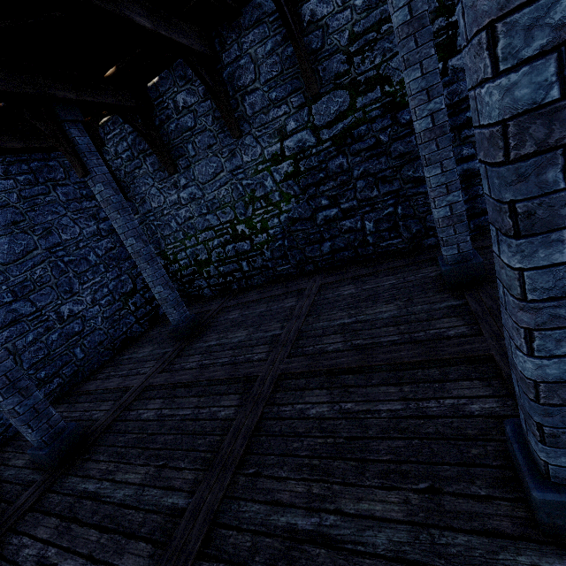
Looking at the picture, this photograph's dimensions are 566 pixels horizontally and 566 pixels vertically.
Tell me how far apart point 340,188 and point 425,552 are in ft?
20.9

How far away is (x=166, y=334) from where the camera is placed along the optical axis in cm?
785

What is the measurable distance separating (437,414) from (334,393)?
1129 millimetres

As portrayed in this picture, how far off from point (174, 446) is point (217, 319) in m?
3.88

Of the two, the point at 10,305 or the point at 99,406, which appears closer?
the point at 99,406

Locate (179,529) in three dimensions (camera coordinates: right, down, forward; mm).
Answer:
(-967, 2293, 2635)

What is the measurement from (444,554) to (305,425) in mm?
1579

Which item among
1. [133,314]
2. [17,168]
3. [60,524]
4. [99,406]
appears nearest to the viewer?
[60,524]

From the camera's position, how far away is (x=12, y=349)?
20.3 ft

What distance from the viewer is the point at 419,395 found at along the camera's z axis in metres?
2.96

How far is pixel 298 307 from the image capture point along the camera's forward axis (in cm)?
604

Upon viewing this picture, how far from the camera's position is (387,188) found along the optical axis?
6.22 metres

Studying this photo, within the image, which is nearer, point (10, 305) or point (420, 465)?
point (420, 465)

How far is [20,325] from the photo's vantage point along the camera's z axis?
641cm

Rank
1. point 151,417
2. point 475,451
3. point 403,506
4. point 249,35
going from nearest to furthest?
point 403,506 → point 475,451 → point 151,417 → point 249,35

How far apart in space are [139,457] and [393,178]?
6.72 metres

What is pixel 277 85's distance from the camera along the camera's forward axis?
6.34 m

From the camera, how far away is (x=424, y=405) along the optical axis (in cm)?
284

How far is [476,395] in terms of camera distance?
8.95 ft

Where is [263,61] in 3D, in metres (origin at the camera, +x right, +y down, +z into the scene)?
(-0.42, -4.87, 6.22)

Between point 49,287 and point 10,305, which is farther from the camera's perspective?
point 49,287

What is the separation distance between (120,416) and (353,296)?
472cm

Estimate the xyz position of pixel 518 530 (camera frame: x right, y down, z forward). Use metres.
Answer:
(1.49, 1.57, 1.79)
